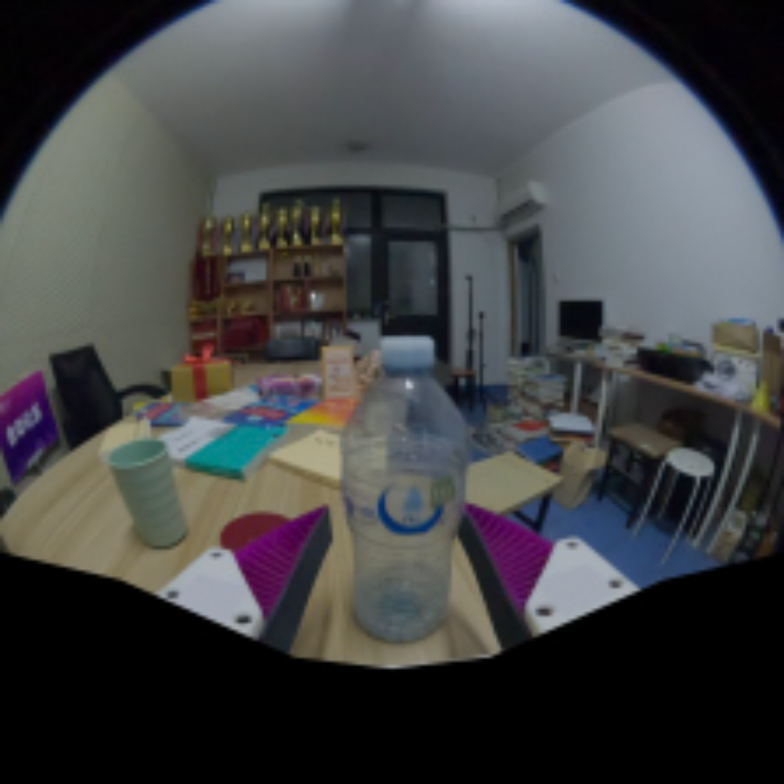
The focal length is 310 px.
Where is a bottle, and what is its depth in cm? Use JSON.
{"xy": [407, 449], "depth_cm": 12.4}
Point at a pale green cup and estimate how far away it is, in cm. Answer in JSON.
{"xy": [141, 470], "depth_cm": 19.8}
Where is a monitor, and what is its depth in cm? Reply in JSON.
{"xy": [579, 320], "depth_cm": 215.8}
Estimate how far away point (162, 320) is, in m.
2.25
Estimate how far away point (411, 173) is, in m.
3.16
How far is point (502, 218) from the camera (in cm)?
323.2
